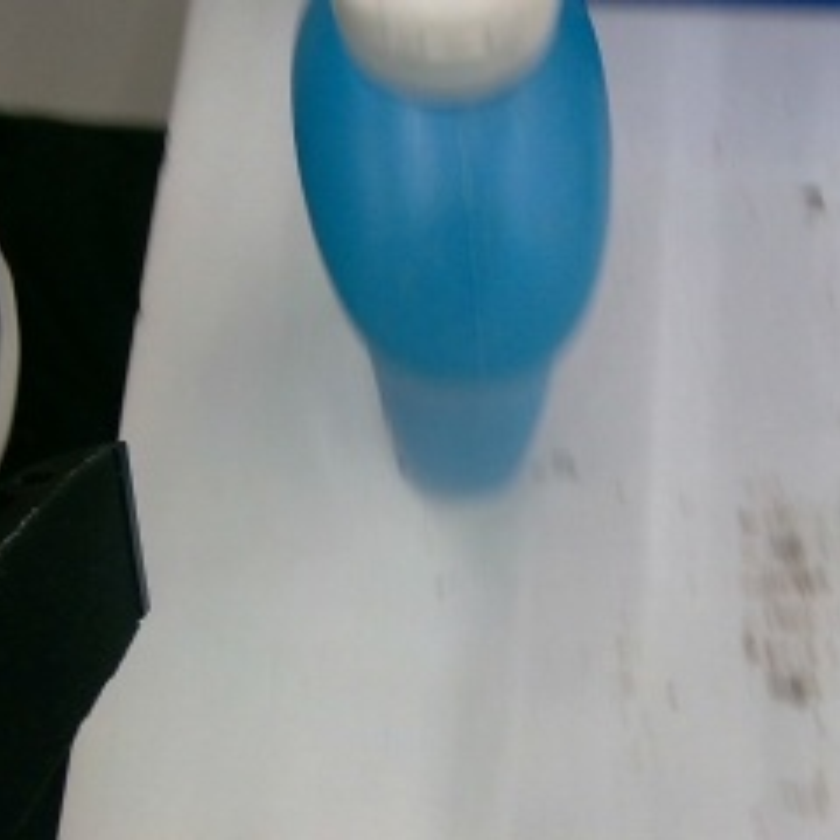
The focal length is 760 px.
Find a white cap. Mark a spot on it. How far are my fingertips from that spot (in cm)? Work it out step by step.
Where the fingertips would meet: pixel (479, 463), depth ~ 11.2 cm
White cap: pixel (442, 47), depth ~ 10.2 cm
Ahead = object depth - fingertip depth = 10.2 - 11.2 = -1.0 cm
Right of the fingertips ~ -0.6 cm
Down from the fingertips ~ -5.6 cm
Straight-line distance = sqrt(ahead**2 + right**2 + down**2) = sqrt((-1.0)**2 + (-0.6)**2 + (-5.6)**2) = 5.7 cm
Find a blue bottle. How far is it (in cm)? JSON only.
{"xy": [453, 159], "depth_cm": 11.3}
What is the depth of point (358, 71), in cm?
11.0
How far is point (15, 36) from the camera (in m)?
1.080
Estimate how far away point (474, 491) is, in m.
0.267
